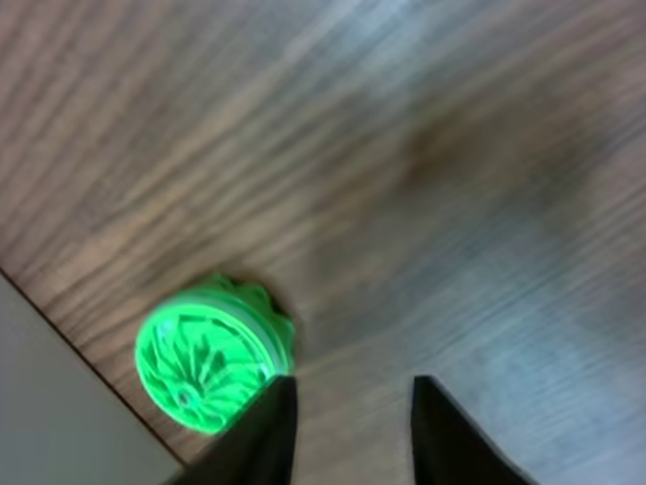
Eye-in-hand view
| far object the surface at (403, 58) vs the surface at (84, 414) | the surface at (84, 414) |
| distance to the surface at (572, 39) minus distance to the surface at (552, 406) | -3 cm |
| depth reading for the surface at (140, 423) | 19 cm |
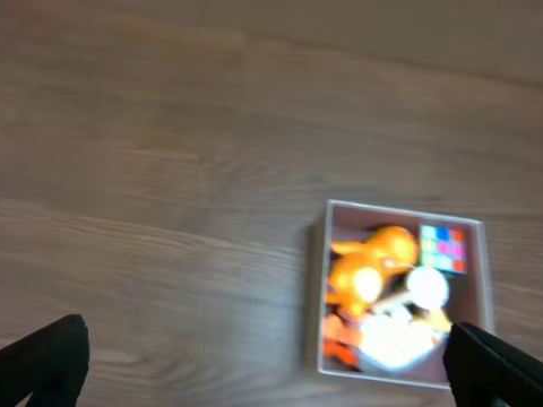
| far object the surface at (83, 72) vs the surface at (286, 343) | the surface at (83, 72) |
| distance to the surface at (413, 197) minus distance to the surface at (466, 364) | 46 cm |
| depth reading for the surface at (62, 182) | 51 cm |
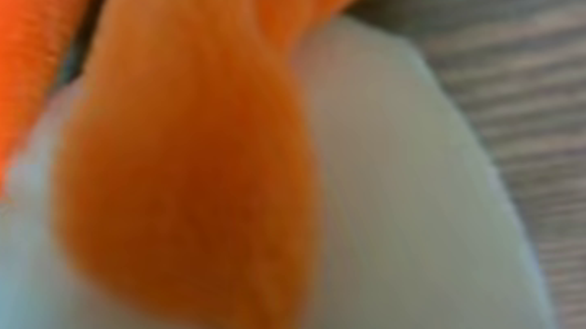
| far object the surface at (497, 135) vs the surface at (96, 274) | the surface at (497, 135) |
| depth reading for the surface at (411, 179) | 7 cm |
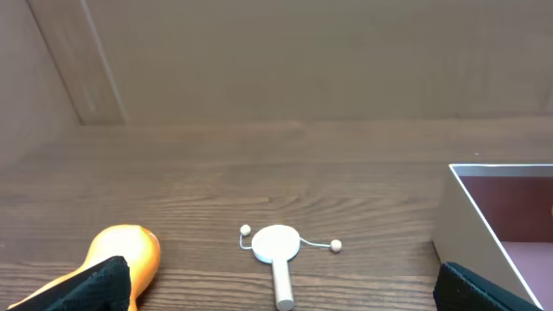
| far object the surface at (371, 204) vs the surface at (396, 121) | the surface at (396, 121) |
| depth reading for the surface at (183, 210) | 40 cm |
